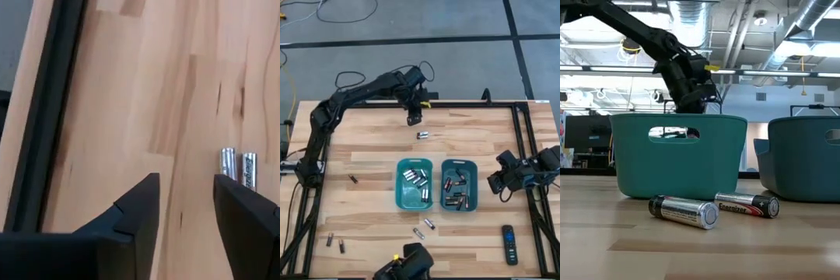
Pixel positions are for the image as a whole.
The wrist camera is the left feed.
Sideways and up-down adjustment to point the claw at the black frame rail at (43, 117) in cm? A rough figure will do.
That's 10 centimeters left and 1 centimeter up.

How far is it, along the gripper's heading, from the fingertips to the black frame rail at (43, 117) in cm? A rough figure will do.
9 centimeters ahead.

